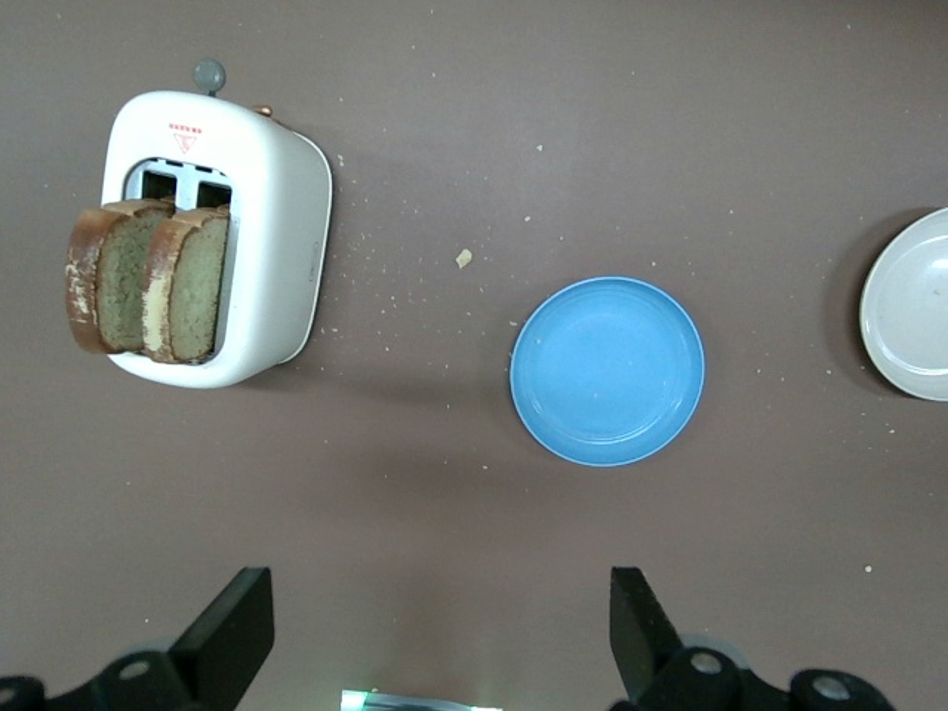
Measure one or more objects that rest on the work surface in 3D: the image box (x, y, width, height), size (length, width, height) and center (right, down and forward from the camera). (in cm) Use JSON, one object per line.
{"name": "blue plate", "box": [511, 277, 194, 190], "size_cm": [19.5, 19.4, 1.5], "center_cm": [13.9, 1.8, 60.1]}

